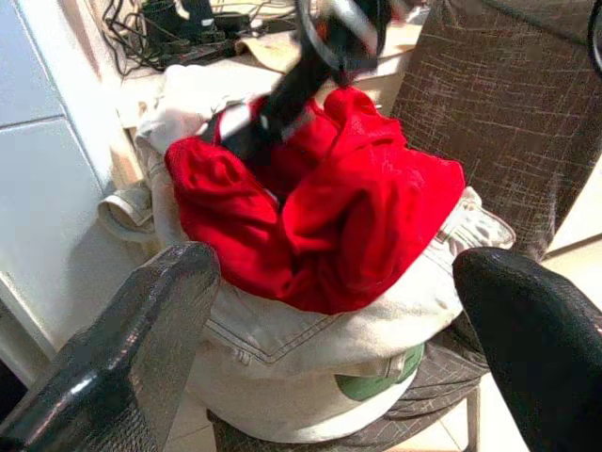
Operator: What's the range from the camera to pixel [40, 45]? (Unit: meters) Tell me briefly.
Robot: From the lens, pixel [40, 45] is about 0.304m away.
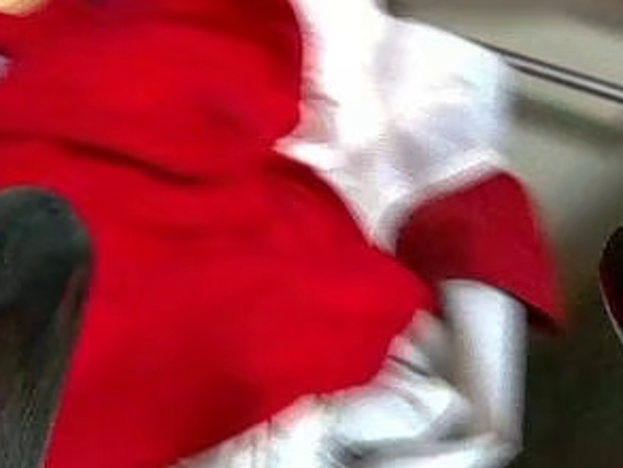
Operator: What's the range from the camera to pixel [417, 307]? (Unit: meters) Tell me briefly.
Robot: From the lens, pixel [417, 307] is about 0.268m away.
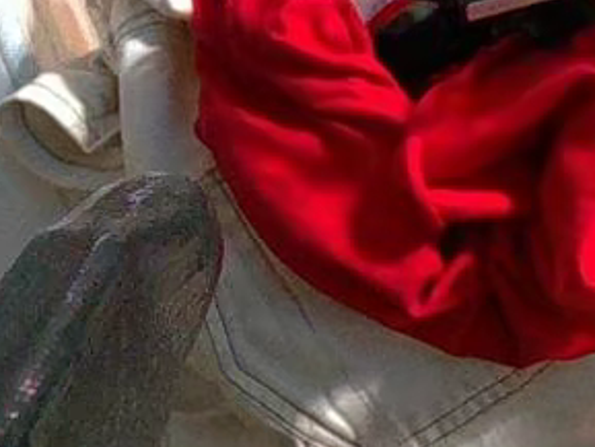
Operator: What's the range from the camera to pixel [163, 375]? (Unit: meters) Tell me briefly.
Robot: From the lens, pixel [163, 375] is about 0.091m away.
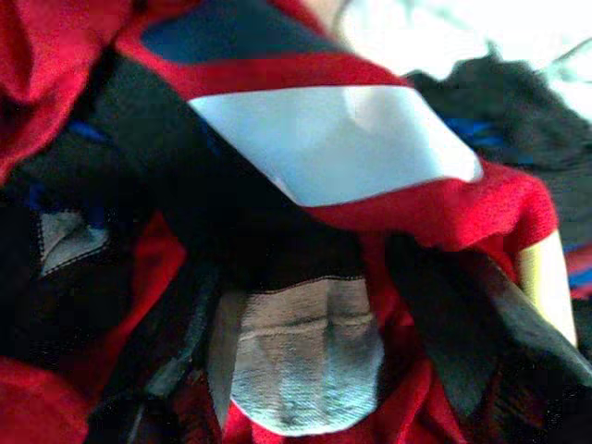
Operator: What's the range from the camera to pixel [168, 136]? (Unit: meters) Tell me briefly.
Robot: From the lens, pixel [168, 136] is about 0.083m away.
